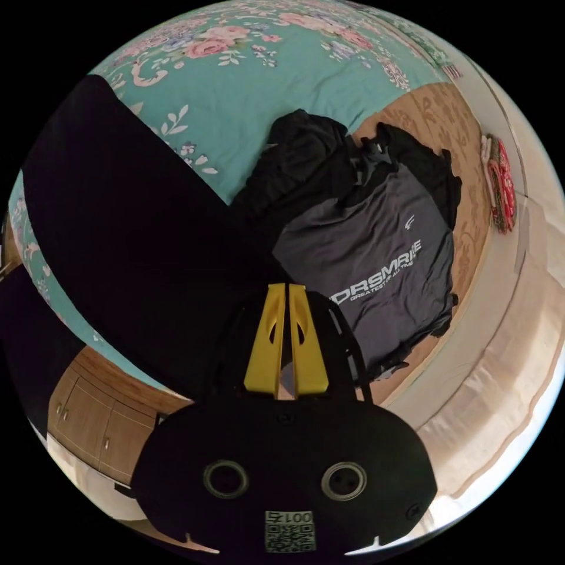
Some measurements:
What is the depth separation between pixel (x=335, y=192) and pixel (x=403, y=379), the farther of the two?
=> roughly 494 mm
What is the depth separation between pixel (x=284, y=226) and pixel (x=399, y=352), the farther of the two?
=> roughly 256 mm
How far does the camera sit from pixel (x=328, y=215)?
=> roughly 264 mm
Checking: how far is pixel (x=401, y=352) from my camera right now?
=> roughly 507 mm
Between pixel (x=335, y=192) and pixel (x=403, y=379), how far is it?
=> roughly 1054 mm
